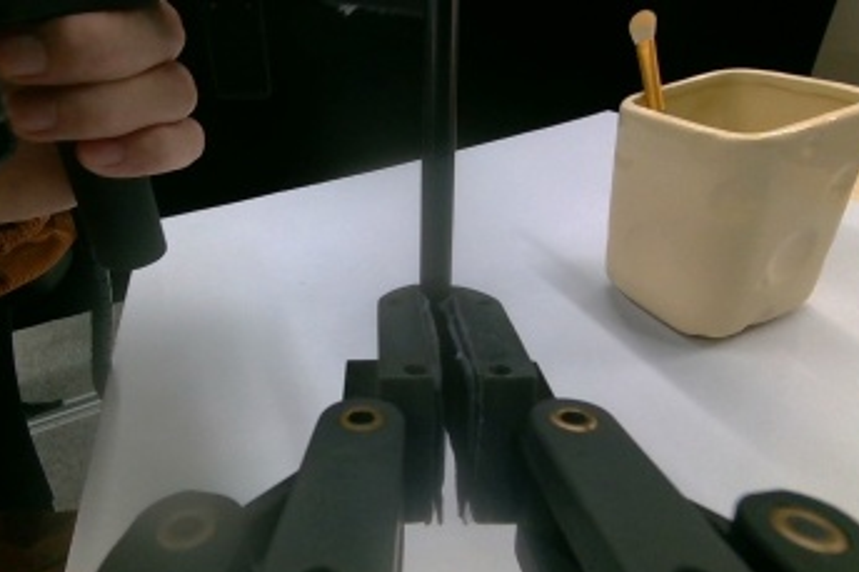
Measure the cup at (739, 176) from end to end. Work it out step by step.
Actual size ~ 13.5 cm
Edges: (715, 335), (756, 71)
Size in the image = sqrt((756 - 715)**2 + (335 - 71)**2) = 267 px
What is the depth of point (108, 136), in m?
0.160
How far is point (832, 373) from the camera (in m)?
0.247
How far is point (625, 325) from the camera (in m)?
0.295
